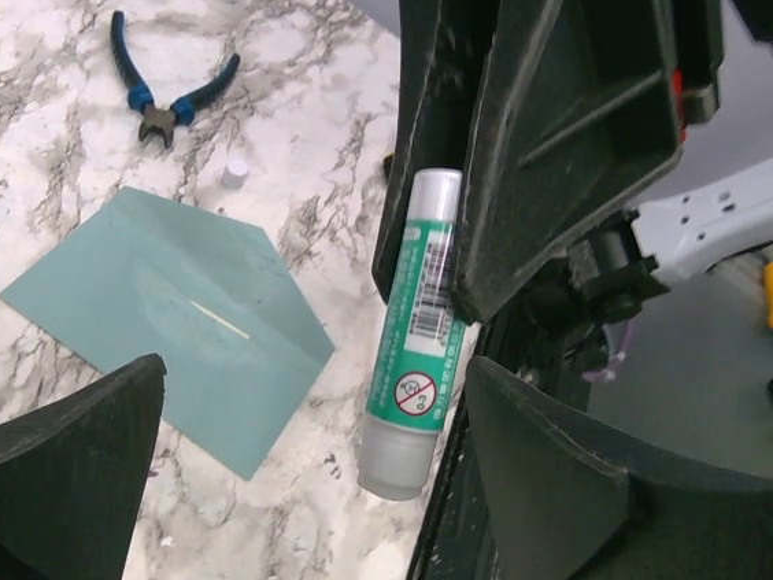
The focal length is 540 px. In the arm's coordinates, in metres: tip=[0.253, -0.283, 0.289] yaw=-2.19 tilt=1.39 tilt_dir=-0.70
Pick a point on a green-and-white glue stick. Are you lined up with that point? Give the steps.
Green-and-white glue stick: pixel (417, 336)
Going straight down, the gripper lands at: (168, 500)
Gap right in the image ≈ 0.011 m
Gap up in the image ≈ -0.003 m
Image right, in the arm's axes = (cos(yaw), sin(yaw)) = (cos(-2.19), sin(-2.19)) = (-0.580, -0.814)
Image up, in the arm's axes = (-sin(yaw), cos(yaw)) = (0.814, -0.580)
Move = gap right × image right + gap up × image up = 0.011 × (-0.580, -0.814) + (-0.003) × (0.814, -0.580) = (-0.009, -0.007) m
Goal = tip + move = (0.253, -0.283) + (-0.009, -0.007) = (0.244, -0.290) m
Distance to move = √((-0.009)² + (-0.007)²) = 0.011 m
Lined up (within 0.02 m)? 0.011 < 0.02, so yes
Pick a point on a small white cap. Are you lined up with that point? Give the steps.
Small white cap: pixel (233, 172)
Going straight down, the gripper lands at: (168, 500)
Gap right in the image ≈ 0.013 m
Gap up in the image ≈ 0.272 m
Image right, in the arm's axes = (cos(yaw), sin(yaw)) = (cos(-2.19), sin(-2.19)) = (-0.580, -0.814)
Image up, in the arm's axes = (-sin(yaw), cos(yaw)) = (0.814, -0.580)
Move = gap right × image right + gap up × image up = 0.013 × (-0.580, -0.814) + 0.272 × (0.814, -0.580) = (0.214, -0.168) m
Goal = tip + move = (0.253, -0.283) + (0.214, -0.168) = (0.467, -0.451) m
Distance to move = √(0.214² + (-0.168)²) = 0.272 m
Lined up (within 0.02 m)? 0.272 ≥ 0.02, so no
